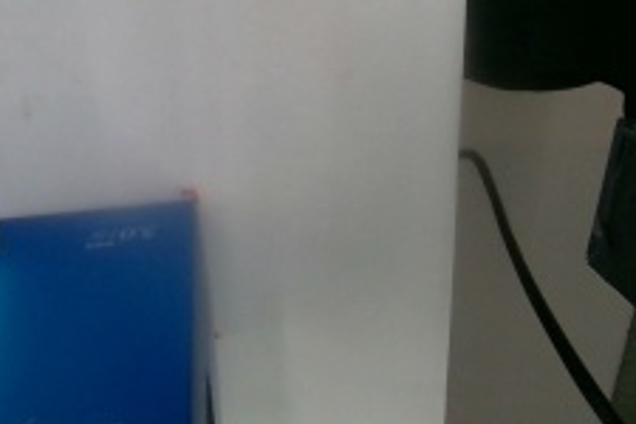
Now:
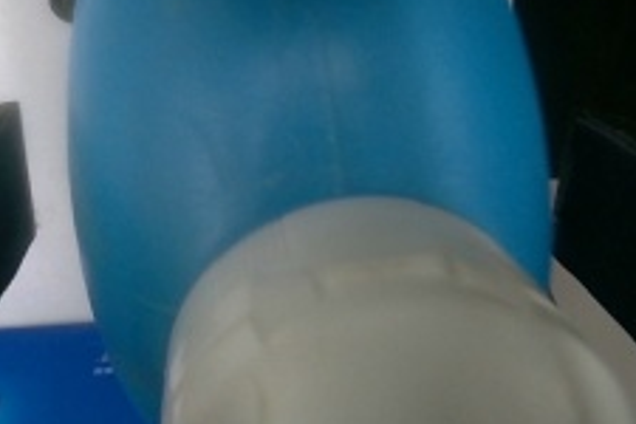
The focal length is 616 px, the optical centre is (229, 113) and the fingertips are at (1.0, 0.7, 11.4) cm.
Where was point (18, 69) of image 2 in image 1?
out of view
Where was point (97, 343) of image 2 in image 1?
[94, 224]
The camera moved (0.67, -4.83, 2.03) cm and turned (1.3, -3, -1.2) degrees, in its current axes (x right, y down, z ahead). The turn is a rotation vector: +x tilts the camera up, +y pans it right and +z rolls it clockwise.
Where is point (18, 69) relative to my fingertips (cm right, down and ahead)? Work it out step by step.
Match in image 1: out of view, so can't triangulate
Depth ≈ 26.7 cm
Right of the camera = (x - centre x) × depth / focal length = (18 - 229) × 26.7 / 616 = -9.1 cm
Down from the camera = (y - centre y) × depth / focal length = (69 - 113) × 26.7 / 616 = -1.9 cm
Offset = (right, down, depth) - fingertips = (-9.1, -1.9, 26.7) - (1.0, 0.7, 11.4) = (-10.1, -2.6, 15.3) cm
Between the fingers? no
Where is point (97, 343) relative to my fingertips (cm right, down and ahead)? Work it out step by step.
Match in image 1: (94, 224)
Lens distortion: small
Corrected for the turn = (94, 224) rotated by (-1.3, 3, 1.2) degrees = (125, 235)
Disparity in y = 235 - 343 = -108 px
Pixels from centre = 235 - 113 = 122 px
Depth = (focal length × move down - pixels from centre × move ahead) / disparity = (616 × (-4.83) - 122 × 2.03) / (-108) = (-2975.28 - 247.66) / (-108) = -3222.94 / (-108) = 29.8 cm
Right of the camera = (x - centre x) × depth / focal length = (97 - 229) × 29.8 / 616 = -6.4 cm
Down from the camera = (y - centre y) × depth / focal length = (343 - 113) × 29.8 / 616 = 11.1 cm
Offset = (right, down, depth) - fingertips = (-6.4, 11.1, 29.8) - (1.0, 0.7, 11.4) = (-7.4, 10.4, 18.4) cm
Between the fingers? no
